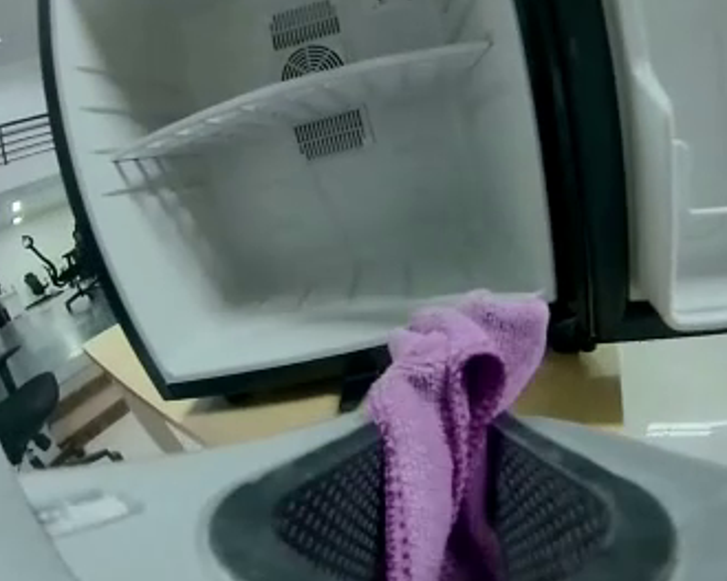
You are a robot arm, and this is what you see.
When point 668,119 and the small fridge at 294,188 are compared by camera distance, the farther is the small fridge at 294,188.
The additional distance from the camera to point 261,183, beyond the purple cloth at 443,469, is 35 cm.
For point 646,240 versus point 307,357, closer to the camera is point 646,240.
